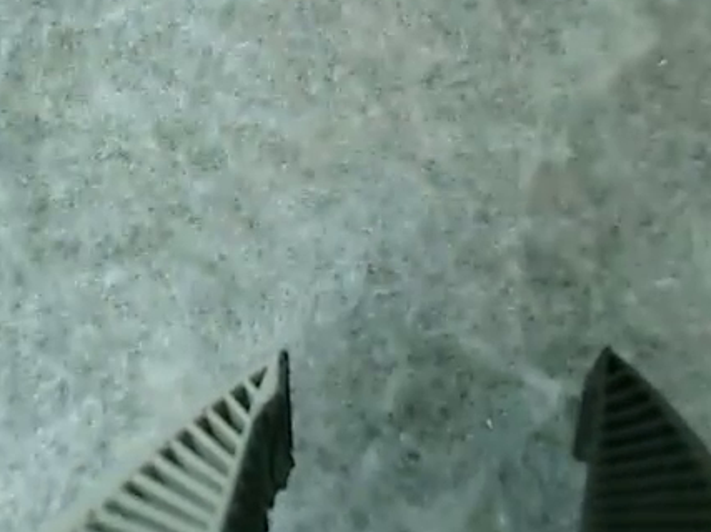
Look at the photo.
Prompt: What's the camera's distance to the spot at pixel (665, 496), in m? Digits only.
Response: 0.092

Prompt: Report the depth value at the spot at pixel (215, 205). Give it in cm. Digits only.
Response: 16.1

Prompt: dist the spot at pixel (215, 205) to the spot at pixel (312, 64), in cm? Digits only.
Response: 3.8

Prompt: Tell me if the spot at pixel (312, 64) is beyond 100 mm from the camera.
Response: yes

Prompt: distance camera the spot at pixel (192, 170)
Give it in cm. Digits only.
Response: 16.3

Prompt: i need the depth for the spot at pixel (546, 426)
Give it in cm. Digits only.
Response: 14.4

